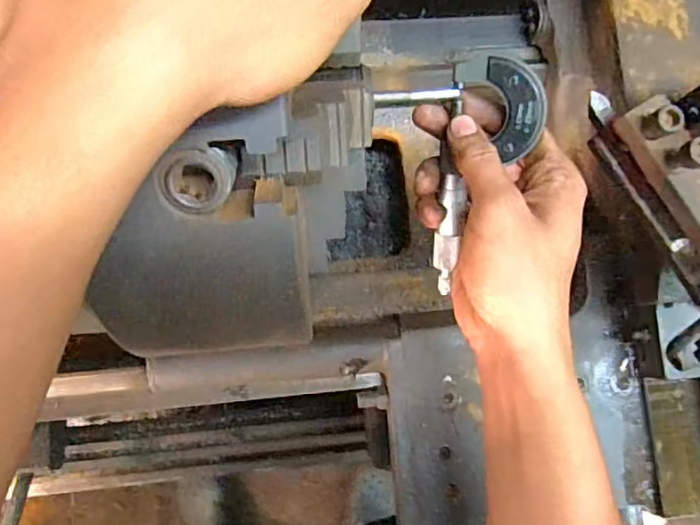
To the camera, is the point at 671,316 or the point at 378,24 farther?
the point at 378,24

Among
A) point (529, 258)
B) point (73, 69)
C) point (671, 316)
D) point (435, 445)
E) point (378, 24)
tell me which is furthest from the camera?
point (378, 24)

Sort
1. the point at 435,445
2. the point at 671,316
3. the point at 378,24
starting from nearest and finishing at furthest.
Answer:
the point at 671,316
the point at 435,445
the point at 378,24

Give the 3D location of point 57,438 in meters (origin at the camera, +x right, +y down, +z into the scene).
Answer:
(-0.319, 0.193, 0.655)

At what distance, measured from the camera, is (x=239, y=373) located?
44.4 cm

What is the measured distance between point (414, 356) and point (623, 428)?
0.163 meters

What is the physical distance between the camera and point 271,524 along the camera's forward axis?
1.286m

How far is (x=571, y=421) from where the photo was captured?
0.945 feet

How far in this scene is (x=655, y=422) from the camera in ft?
1.370

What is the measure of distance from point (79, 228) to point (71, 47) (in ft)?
0.143

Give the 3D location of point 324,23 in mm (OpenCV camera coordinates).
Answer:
(-7, -68, 170)

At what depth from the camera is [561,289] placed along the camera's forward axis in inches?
11.20

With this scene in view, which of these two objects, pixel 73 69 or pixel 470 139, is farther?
pixel 470 139

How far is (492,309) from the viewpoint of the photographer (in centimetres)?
28.2

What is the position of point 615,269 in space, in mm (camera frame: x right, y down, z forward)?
(202, 5, 440)

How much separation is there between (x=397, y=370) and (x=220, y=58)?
31.2 centimetres

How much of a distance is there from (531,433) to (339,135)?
0.569ft

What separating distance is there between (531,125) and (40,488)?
84.6 cm

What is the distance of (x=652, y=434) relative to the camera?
1.372 ft

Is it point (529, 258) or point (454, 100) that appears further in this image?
point (454, 100)

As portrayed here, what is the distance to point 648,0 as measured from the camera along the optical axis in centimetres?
42.5

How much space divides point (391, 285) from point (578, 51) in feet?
0.777

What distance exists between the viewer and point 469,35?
49.7 cm
